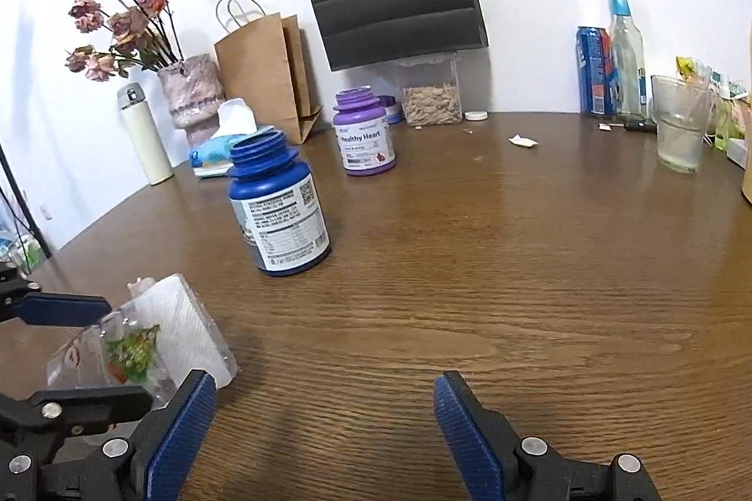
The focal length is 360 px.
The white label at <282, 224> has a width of 5.8 cm.
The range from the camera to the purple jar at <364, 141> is 38.5 cm.
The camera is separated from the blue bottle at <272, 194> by 23.5 cm.
